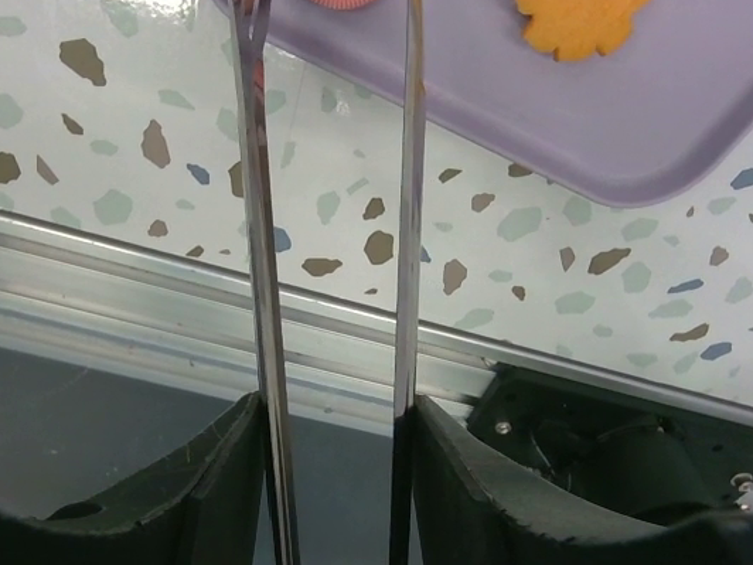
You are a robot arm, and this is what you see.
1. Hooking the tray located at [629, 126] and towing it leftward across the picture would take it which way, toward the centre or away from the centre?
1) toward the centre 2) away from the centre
1
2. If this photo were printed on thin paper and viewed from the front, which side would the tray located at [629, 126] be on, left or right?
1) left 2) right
2
